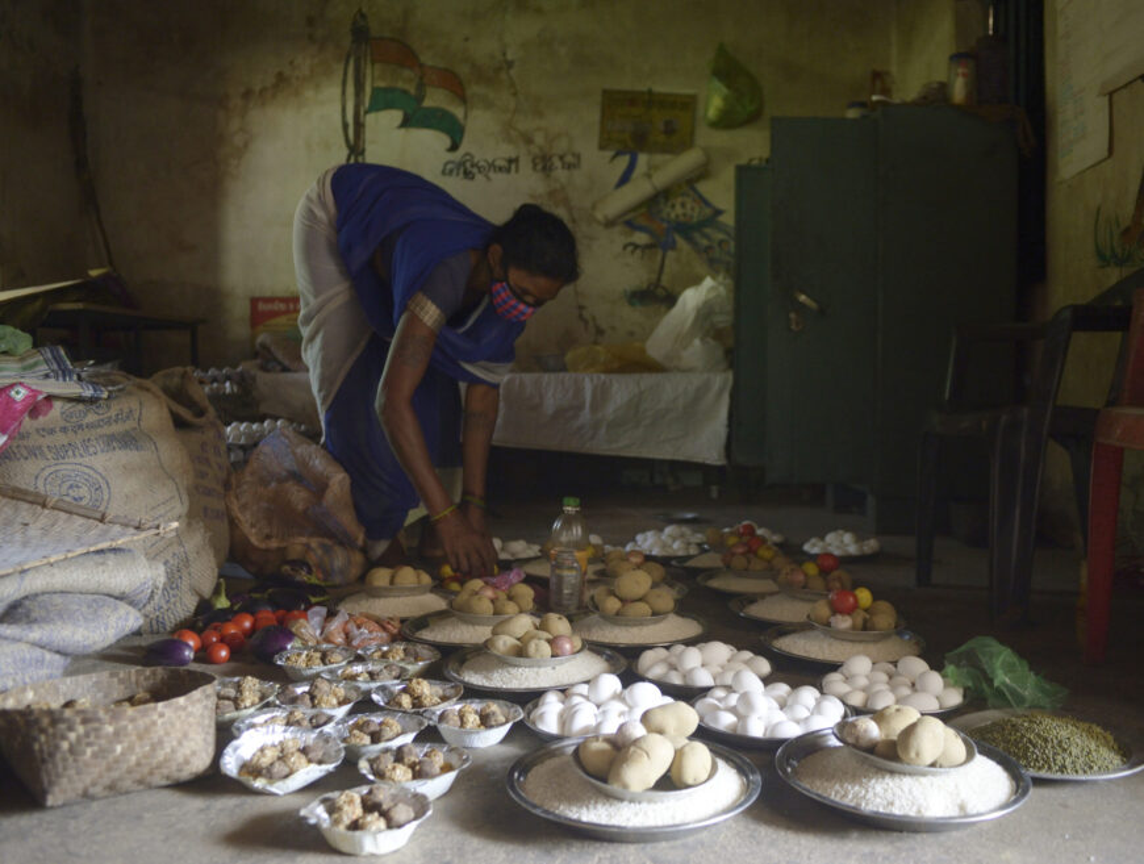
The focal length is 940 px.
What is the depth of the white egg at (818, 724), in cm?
164.8
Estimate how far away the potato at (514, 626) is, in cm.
199.1
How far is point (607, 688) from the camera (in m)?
1.758
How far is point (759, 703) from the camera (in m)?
1.685
